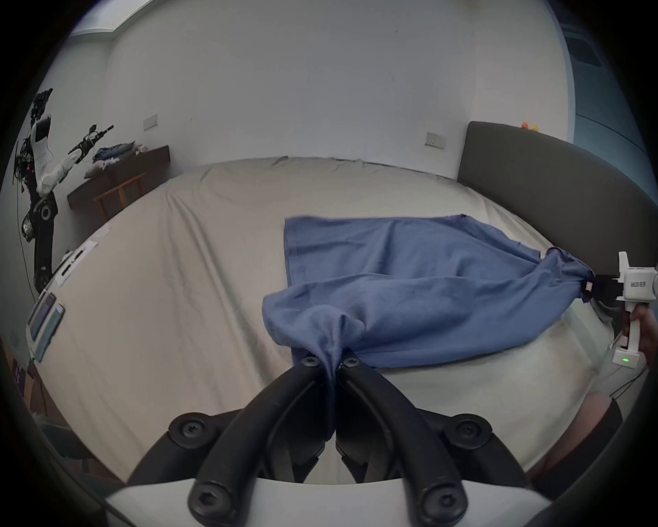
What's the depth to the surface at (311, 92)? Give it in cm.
90.1 cm.
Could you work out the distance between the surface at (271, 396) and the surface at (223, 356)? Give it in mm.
170 mm.
